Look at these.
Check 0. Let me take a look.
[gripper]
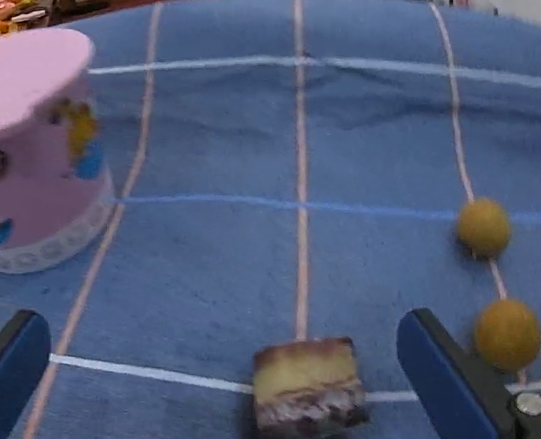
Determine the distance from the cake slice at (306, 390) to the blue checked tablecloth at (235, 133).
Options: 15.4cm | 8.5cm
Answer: 15.4cm
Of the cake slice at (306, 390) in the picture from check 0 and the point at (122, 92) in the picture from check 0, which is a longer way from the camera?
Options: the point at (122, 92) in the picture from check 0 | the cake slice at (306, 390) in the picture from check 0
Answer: the point at (122, 92) in the picture from check 0
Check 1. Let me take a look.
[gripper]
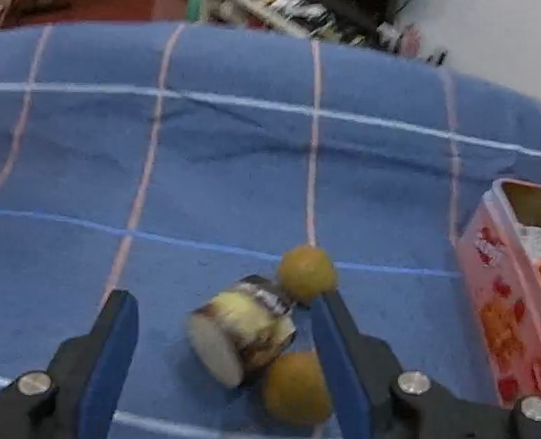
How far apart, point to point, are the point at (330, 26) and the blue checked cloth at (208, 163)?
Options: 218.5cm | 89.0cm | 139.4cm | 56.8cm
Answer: 139.4cm
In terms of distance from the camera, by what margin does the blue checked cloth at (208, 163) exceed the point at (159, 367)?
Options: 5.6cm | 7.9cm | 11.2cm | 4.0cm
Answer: 7.9cm
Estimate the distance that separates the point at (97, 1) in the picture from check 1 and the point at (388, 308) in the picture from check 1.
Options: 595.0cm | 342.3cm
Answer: 342.3cm
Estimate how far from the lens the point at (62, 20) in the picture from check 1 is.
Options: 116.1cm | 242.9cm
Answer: 242.9cm
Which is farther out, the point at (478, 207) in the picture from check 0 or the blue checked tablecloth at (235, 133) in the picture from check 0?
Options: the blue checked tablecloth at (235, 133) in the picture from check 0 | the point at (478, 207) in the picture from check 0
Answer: the blue checked tablecloth at (235, 133) in the picture from check 0
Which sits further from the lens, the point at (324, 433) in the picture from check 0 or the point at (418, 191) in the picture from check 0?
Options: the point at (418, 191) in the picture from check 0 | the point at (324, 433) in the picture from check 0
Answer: the point at (418, 191) in the picture from check 0
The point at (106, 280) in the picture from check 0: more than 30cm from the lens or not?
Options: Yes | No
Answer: No
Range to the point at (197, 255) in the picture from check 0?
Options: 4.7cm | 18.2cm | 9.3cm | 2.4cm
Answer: 18.2cm
